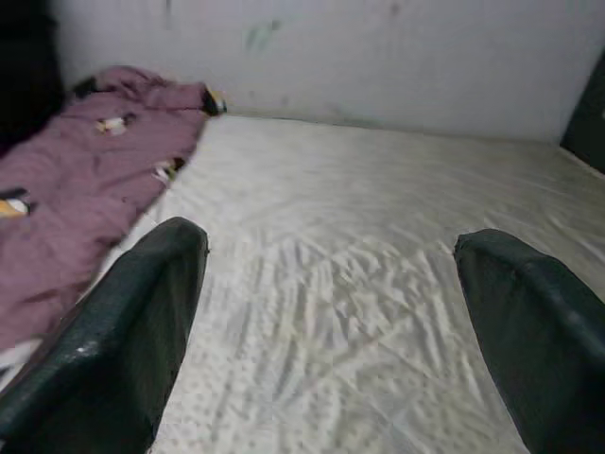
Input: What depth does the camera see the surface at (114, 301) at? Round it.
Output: Roughly 6 cm
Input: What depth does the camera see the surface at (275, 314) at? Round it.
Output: Roughly 60 cm
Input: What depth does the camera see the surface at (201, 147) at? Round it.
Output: Roughly 112 cm
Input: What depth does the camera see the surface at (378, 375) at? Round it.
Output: Roughly 53 cm
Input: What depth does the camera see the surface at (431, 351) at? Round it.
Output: Roughly 57 cm
